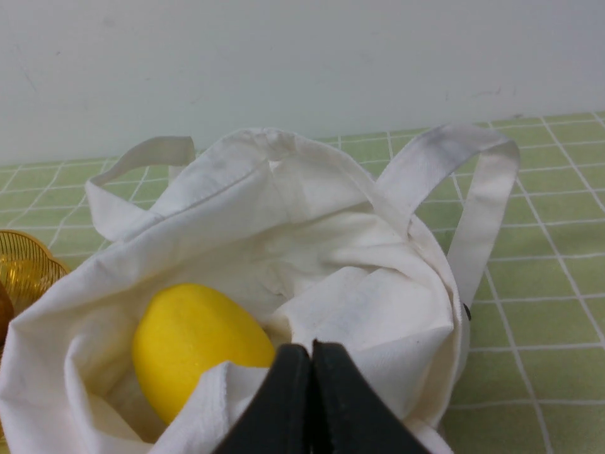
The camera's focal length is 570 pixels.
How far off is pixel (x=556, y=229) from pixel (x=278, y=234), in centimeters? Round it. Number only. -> 22
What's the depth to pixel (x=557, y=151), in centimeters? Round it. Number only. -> 54
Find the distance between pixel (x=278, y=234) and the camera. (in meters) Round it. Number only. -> 0.37
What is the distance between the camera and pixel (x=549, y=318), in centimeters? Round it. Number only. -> 36
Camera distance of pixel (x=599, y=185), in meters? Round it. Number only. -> 0.48
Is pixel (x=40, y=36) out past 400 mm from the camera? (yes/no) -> Yes
